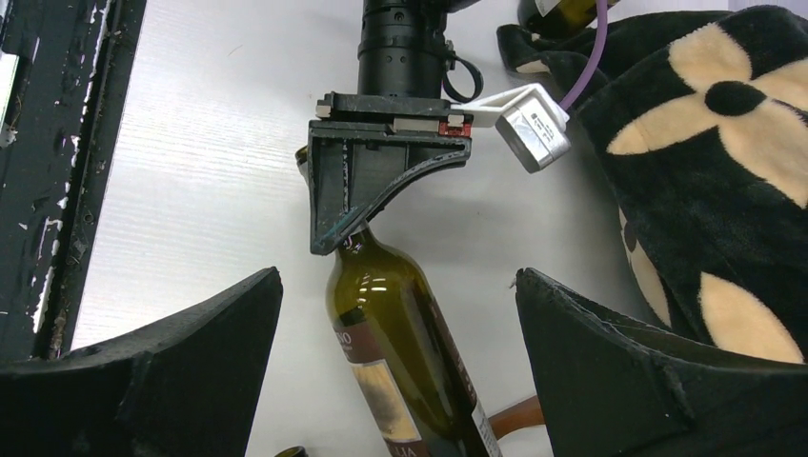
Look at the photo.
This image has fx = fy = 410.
[INFO] forward distance from fingertips along the gripper's axis to the bottle at 391,330 (centimetres): 3
